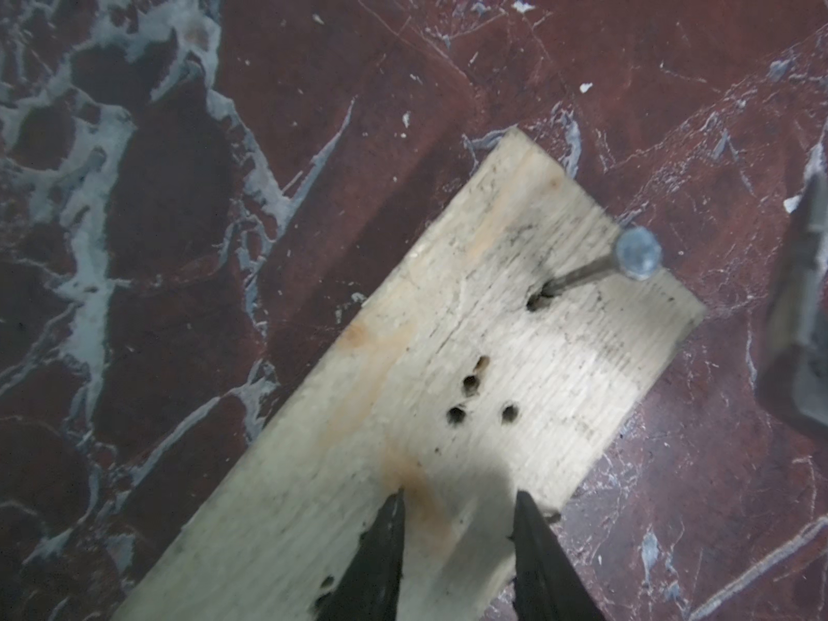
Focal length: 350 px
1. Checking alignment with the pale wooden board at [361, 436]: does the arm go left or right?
Left
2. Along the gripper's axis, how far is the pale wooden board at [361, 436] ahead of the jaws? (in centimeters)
1.1 centimetres
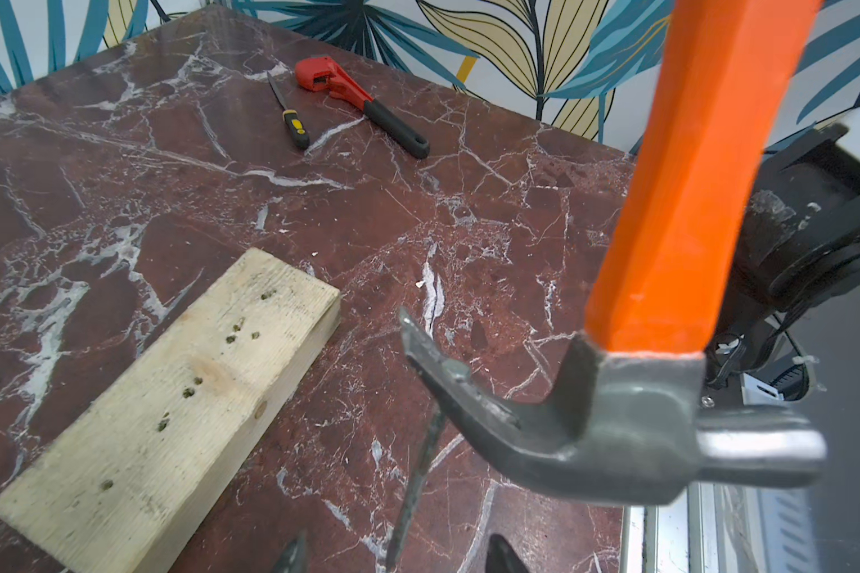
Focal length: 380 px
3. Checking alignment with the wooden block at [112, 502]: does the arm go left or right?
Left
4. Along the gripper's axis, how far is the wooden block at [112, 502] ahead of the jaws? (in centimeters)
7.3 centimetres
